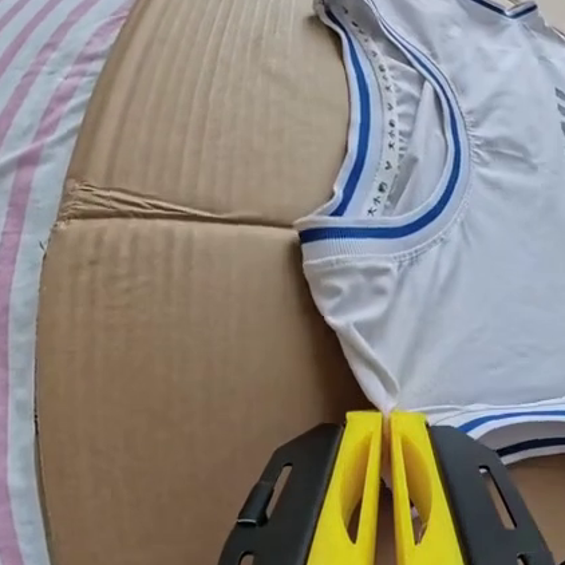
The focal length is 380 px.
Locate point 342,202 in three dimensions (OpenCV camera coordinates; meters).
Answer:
(0.050, -0.072, 0.338)

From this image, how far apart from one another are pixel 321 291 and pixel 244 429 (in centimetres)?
11.8

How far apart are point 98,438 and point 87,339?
0.230 feet

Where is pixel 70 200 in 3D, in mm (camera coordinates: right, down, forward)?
(-173, -77, 296)

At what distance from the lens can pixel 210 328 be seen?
283 millimetres

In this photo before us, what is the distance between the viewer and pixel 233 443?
0.850 feet

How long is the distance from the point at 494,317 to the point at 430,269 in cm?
9.1

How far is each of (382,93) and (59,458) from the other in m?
0.453

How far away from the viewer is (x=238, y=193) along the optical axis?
32.7cm

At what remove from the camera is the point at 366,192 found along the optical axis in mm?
346

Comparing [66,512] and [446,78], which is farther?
[446,78]

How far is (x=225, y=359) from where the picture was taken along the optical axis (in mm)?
278

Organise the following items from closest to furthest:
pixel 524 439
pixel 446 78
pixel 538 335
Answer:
pixel 524 439, pixel 538 335, pixel 446 78

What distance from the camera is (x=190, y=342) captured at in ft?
0.910

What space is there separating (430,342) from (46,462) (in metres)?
0.323

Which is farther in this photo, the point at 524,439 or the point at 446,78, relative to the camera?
the point at 446,78

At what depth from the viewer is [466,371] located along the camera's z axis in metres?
0.313

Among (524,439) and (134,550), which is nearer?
(134,550)

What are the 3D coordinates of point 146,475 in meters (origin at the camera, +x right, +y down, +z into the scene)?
(-0.103, 0.127, 0.239)

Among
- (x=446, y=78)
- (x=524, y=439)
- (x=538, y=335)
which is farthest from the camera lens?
(x=446, y=78)

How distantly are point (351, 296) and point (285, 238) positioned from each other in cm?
7.7

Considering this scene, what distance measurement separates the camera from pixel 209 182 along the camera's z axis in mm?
325

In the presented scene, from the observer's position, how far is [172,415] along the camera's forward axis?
0.843 feet
